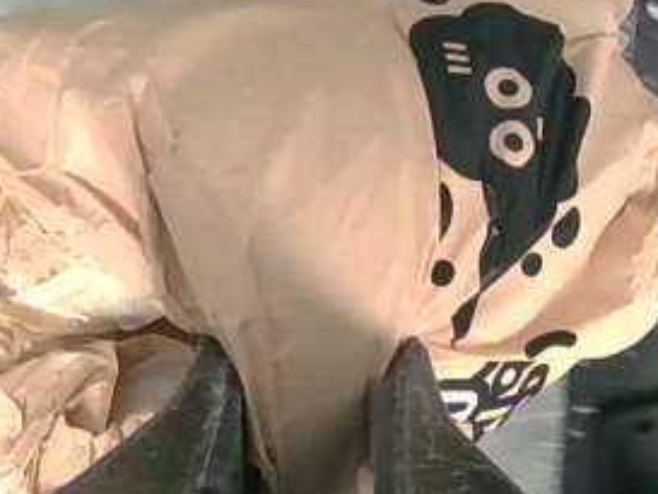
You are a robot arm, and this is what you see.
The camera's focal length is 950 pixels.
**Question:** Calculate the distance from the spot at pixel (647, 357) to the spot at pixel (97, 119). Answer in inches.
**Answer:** 12.0

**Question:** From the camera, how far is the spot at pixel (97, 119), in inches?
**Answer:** 4.9

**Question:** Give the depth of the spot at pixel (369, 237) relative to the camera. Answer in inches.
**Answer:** 5.0

